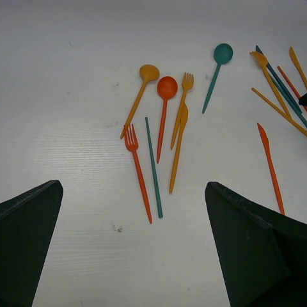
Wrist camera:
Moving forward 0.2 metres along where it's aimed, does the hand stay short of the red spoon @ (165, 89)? Yep
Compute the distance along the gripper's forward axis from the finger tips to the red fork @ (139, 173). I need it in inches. 7
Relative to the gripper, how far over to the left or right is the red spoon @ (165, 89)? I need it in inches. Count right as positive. 2
